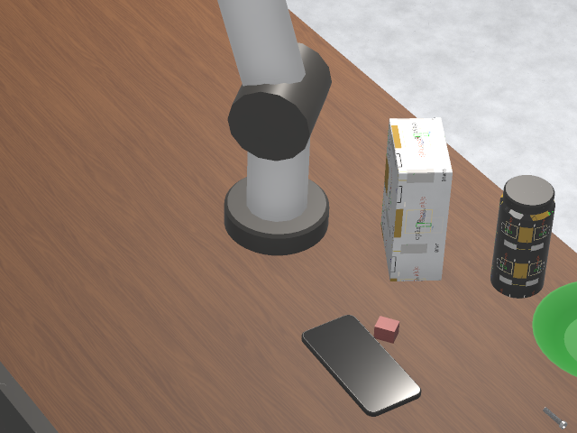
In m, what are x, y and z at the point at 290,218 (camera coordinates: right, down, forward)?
(0.003, 0.003, 2.495)

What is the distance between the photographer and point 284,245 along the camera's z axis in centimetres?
248.3

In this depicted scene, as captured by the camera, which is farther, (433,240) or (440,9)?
(440,9)

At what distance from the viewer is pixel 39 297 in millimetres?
2427

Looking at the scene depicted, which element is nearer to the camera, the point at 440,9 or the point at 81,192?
the point at 81,192

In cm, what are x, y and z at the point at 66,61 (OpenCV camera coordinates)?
(-30.6, -21.3, 279.4)

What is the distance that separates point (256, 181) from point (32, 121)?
1.259 ft

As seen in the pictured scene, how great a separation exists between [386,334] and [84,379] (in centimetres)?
35.6

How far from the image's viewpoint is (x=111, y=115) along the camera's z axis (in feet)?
8.876

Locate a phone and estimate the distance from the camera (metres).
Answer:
(361,365), 2.343 metres

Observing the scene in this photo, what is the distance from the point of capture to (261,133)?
7.843ft

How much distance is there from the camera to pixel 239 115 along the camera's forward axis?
238.1 centimetres

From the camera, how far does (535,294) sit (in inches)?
96.77

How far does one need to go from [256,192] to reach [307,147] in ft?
0.286

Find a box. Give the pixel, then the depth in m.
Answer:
(416, 198), 2.385 m

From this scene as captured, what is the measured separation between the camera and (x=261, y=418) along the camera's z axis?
7.497 ft

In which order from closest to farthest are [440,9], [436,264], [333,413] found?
[333,413], [436,264], [440,9]

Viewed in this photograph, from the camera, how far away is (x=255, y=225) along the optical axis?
2487 mm

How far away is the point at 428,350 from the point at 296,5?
202.3 centimetres
